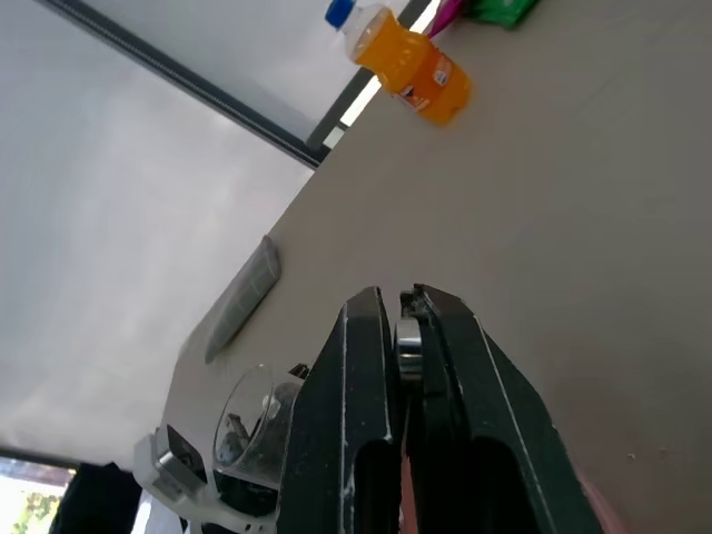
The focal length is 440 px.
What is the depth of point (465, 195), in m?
0.391
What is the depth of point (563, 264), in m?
0.275
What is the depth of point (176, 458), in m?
0.301
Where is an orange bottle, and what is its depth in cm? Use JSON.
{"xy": [414, 71], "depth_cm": 42.4}
